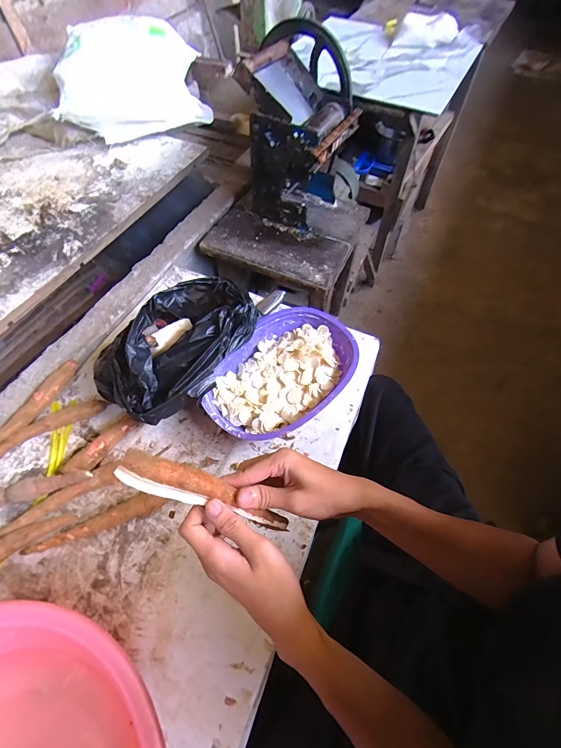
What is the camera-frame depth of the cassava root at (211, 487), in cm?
33.3
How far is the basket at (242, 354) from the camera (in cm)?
64.4
